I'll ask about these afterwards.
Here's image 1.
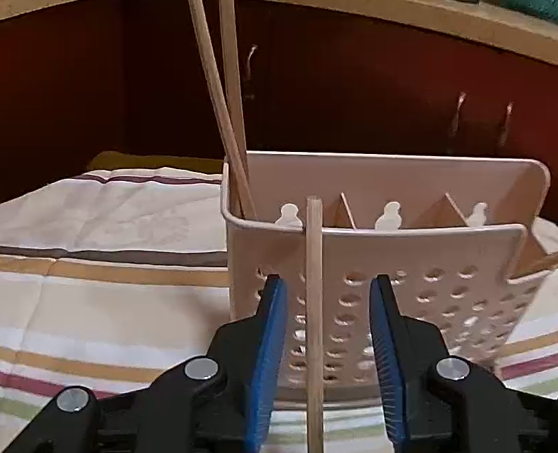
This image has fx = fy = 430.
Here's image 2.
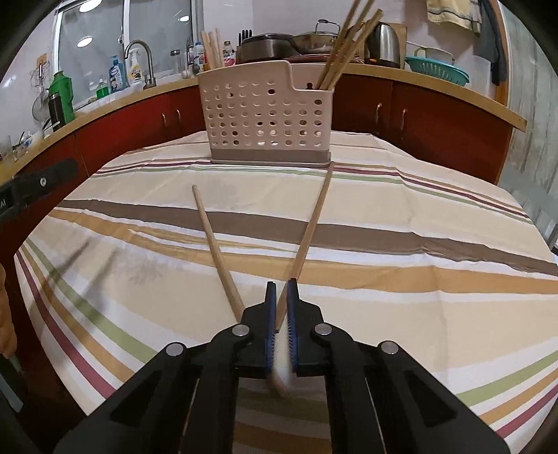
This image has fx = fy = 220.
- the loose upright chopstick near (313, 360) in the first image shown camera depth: 14.4 cm
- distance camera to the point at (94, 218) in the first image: 40.9 cm
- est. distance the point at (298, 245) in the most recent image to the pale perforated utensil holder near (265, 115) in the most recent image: 18.1 cm
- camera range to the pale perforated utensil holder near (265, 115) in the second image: 24.4 cm
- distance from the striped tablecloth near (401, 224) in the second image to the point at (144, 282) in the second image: 23.4 cm
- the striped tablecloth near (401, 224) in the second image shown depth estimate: 18.1 cm
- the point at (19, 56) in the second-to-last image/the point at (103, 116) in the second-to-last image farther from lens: The point at (103, 116) in the second-to-last image
